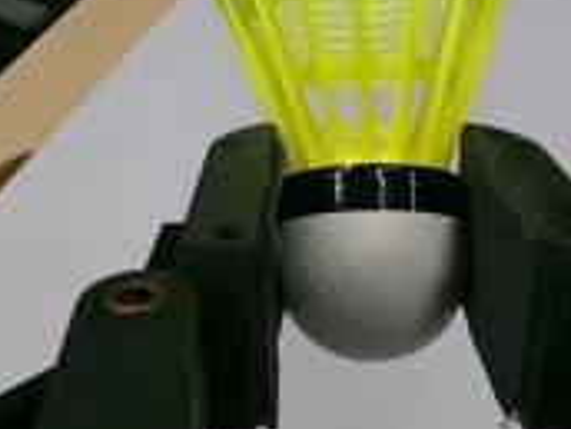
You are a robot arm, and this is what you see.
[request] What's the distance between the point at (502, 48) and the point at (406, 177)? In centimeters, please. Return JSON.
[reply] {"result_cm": 34.3}
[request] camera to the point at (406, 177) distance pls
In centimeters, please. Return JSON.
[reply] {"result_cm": 8.4}
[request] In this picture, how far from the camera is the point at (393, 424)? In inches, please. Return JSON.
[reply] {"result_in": 11.5}
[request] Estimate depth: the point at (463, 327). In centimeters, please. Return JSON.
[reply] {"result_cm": 31.0}
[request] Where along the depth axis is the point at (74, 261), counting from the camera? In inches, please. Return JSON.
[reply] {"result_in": 14.3}
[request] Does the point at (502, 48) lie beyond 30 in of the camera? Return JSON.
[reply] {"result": false}
